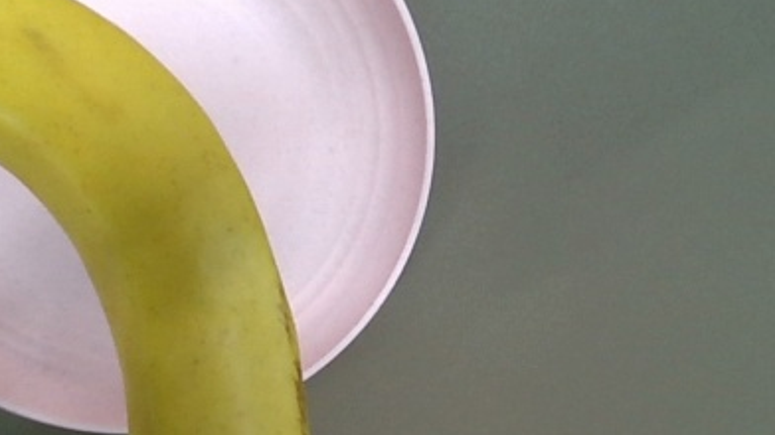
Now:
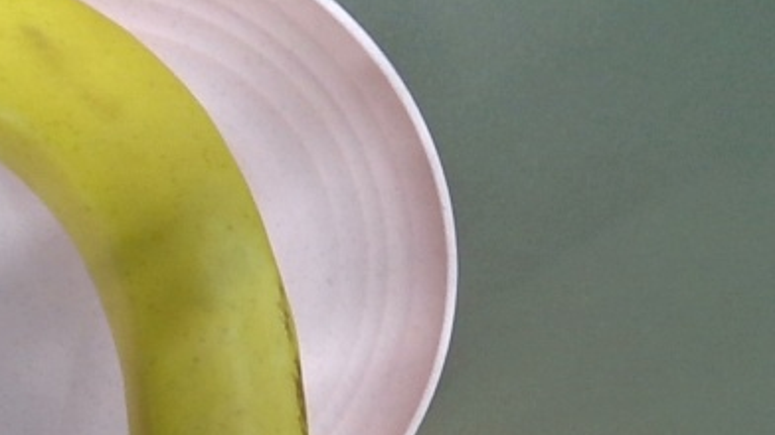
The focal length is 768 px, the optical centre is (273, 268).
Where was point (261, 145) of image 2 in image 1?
[274, 32]
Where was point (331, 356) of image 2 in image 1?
[333, 216]
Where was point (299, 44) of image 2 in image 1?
out of view
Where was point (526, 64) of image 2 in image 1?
out of view
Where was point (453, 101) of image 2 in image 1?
out of view
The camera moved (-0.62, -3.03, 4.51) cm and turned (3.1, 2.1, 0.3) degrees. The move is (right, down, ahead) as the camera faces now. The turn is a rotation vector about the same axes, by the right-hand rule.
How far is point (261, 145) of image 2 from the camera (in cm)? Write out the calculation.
Match in image 1: (274, 32)
Lens distortion: small
Without the rotation = (274, 32) rotated by (-3.1, -2.1, -0.3) degrees = (245, 77)
Disparity in y = 77 - 145 = -68 px
Pixels from centre = 77 - 268 = -191 px
Depth = (focal length · move down - pixels from centre · move ahead) / disparity = (768 · (-3.03) - (-191) · 4.51) / (-68) = (-2327.04 - (-861.41)) / (-68) = -1465.63 / (-68) = 21.6 cm
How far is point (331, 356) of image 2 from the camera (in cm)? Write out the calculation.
Match in image 1: (333, 216)
Lens distortion: small
Without the rotation = (333, 216) rotated by (-3.1, -2.1, -0.3) degrees = (304, 257)
Disparity in y = 257 - 356 = -99 px
Pixels from centre = 257 - 268 = -11 px
Depth = (focal length · move down - pixels from centre · move ahead) / disparity = (768 · (-3.03) - (-11) · 4.51) / (-99) = (-2327.04 - (-49.61)) / (-99) = -2277.43 / (-99) = 23.0 cm
